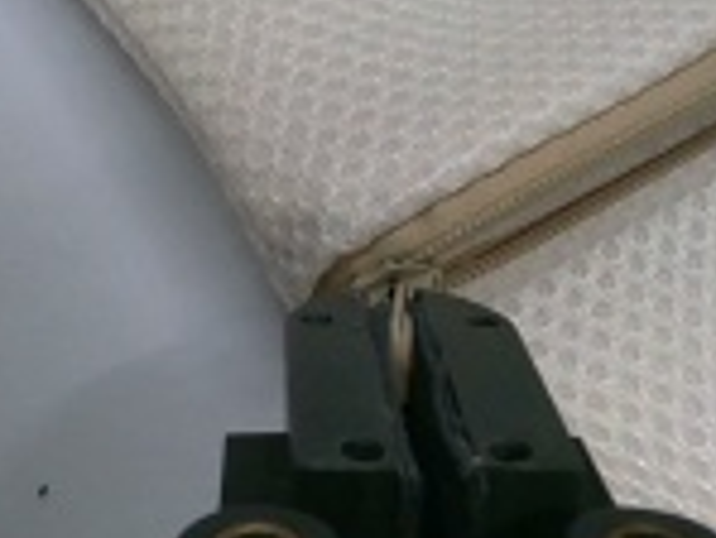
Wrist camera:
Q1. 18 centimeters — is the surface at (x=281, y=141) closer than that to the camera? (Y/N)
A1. Y

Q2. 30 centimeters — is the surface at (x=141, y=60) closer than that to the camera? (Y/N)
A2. Y

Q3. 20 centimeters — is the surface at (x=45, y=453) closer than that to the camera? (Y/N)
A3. Y

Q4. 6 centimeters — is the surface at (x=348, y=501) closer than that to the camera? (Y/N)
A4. N

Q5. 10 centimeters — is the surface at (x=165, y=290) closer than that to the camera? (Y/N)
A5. N

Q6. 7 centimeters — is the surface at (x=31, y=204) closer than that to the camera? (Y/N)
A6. N

